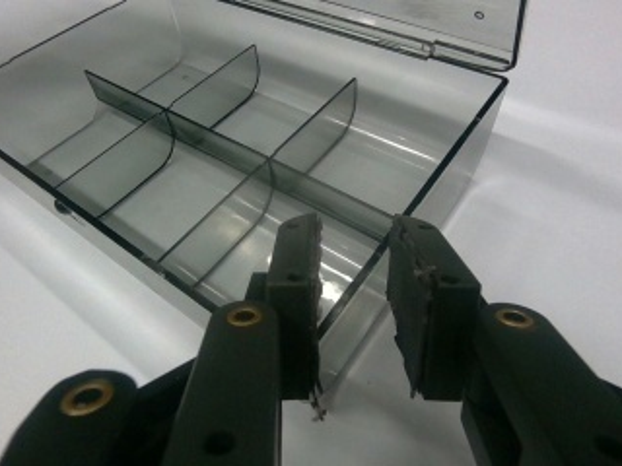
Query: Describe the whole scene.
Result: A clear, smoky-tinted plastic box with its lid open sits on a white surface. Thin dividers split part of its inside into compartments. Two dark gripper fingers reach in from the bottom of the view, on either side of one of the box's walls.
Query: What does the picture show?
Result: A dark two-fingered gripper is positioned around the wall of an open, transparent plastic box with dividers.
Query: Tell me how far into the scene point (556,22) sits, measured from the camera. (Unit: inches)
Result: 9.8
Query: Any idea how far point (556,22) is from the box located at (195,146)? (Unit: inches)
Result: 8.8
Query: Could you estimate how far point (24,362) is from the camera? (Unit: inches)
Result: 5.6
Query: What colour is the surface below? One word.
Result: White
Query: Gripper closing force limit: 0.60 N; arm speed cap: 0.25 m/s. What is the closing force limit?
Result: The gripper closing force limit is 0.60 N.
